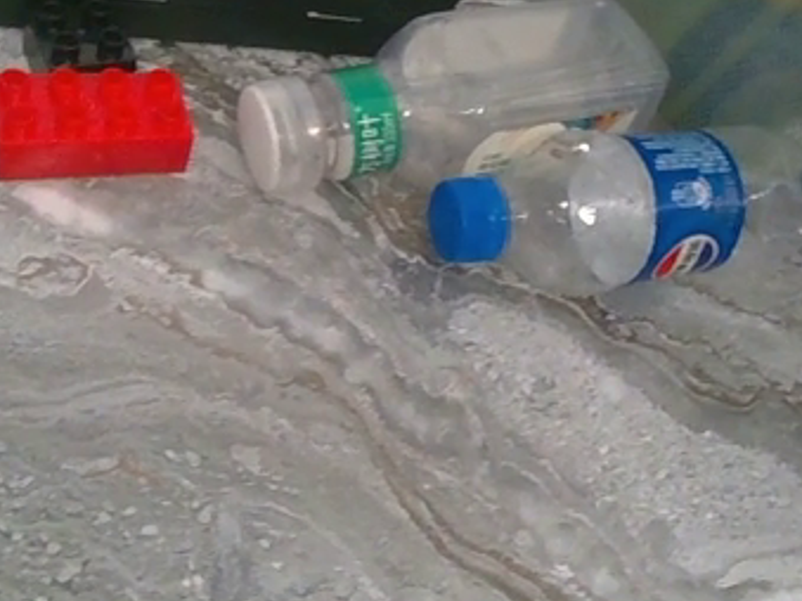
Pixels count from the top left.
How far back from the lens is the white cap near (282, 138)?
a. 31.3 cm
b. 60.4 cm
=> a. 31.3 cm
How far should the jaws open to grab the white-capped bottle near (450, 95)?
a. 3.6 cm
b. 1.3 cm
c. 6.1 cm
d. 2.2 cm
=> c. 6.1 cm
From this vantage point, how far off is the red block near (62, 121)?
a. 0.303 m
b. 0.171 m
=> a. 0.303 m
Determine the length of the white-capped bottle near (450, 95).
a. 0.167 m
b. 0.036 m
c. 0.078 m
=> a. 0.167 m
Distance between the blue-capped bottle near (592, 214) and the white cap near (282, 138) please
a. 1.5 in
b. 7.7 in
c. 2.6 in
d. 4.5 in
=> d. 4.5 in
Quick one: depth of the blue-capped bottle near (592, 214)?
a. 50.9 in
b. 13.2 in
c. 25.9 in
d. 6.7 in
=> b. 13.2 in
